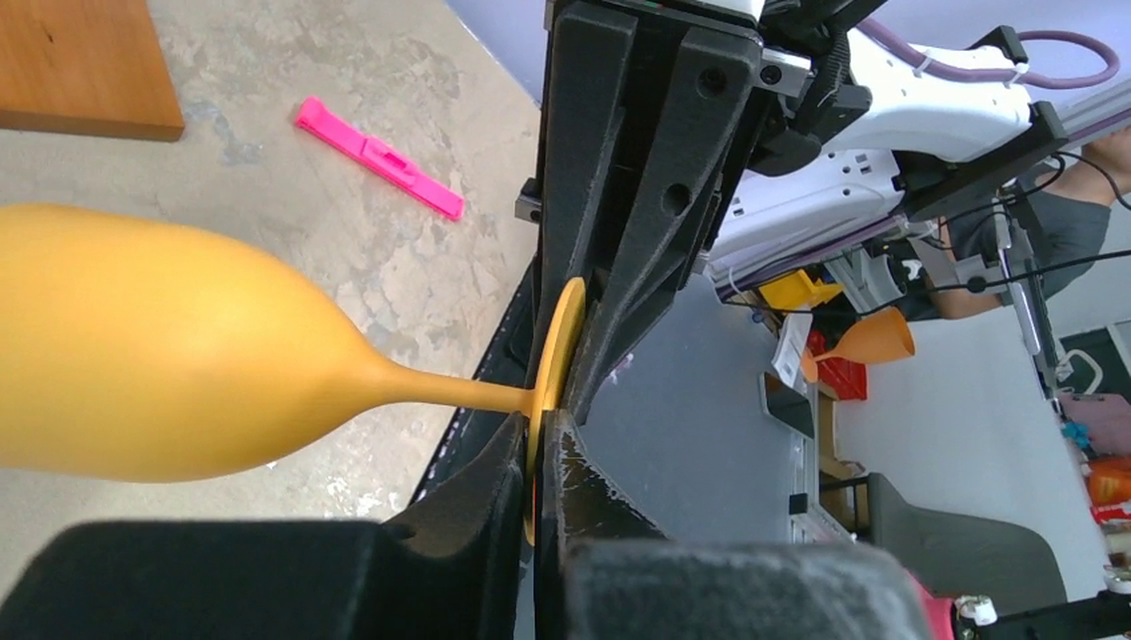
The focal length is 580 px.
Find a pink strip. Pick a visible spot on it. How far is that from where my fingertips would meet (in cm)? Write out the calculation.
Where the fingertips would meet: pixel (543, 422), depth ≈ 14.8 cm
Pink strip: pixel (380, 156), depth ≈ 49.7 cm
Forward = object depth - fingertip depth = 49.7 - 14.8 = 34.9 cm
Right of the fingertips ≈ -16.1 cm
Down from the fingertips ≈ -17.2 cm
Total distance = √(forward² + right² + down²) = √(34.9² + (-16.1)² + (-17.2)²) = 42.1 cm
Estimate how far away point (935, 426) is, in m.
2.472
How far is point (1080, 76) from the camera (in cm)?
58.2
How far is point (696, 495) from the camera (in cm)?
65.7
